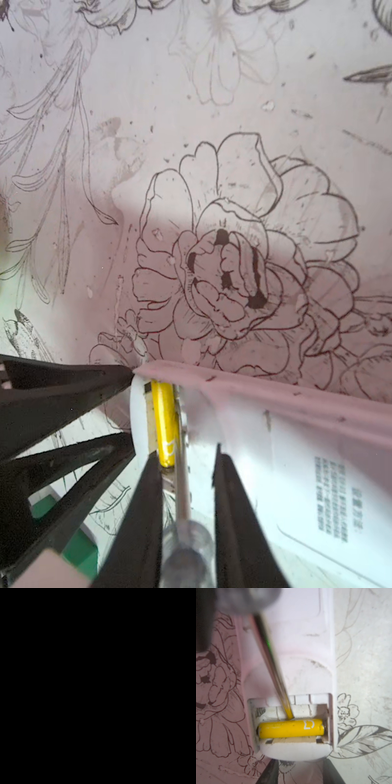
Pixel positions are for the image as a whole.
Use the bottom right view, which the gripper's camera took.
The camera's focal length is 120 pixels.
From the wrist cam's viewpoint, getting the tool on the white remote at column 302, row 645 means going up.
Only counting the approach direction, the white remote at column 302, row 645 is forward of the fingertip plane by 7 millimetres.
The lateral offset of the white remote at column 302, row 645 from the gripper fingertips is 2 millimetres to the right.
